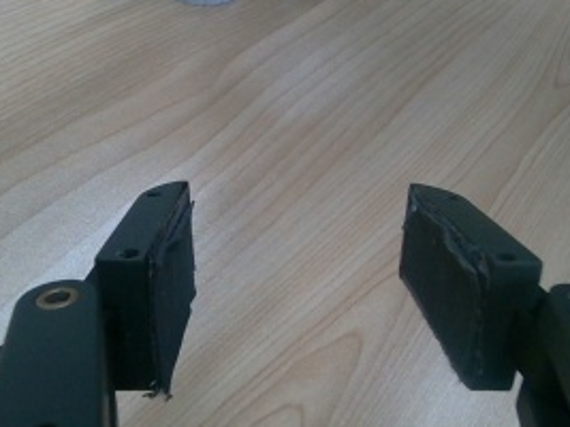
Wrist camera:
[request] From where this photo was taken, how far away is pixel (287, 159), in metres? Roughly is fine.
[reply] 0.21m.
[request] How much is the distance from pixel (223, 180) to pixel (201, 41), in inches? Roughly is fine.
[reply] 3in.
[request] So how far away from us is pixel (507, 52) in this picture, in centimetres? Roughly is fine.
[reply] 30cm.
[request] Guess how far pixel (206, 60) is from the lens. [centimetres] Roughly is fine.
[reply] 22cm.
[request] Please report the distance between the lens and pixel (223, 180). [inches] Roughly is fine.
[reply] 8in.
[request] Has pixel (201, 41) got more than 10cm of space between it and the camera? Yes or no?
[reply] Yes.
